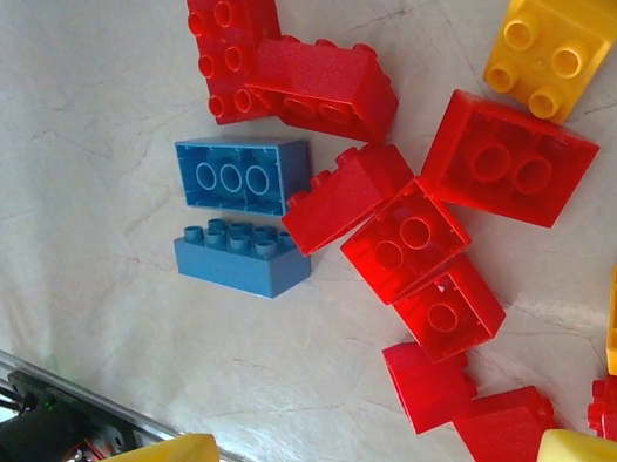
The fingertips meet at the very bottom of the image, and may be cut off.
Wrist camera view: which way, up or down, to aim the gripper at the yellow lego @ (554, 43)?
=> up
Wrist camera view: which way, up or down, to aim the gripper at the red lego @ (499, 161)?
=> up
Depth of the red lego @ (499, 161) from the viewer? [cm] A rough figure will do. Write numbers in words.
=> fifteen centimetres
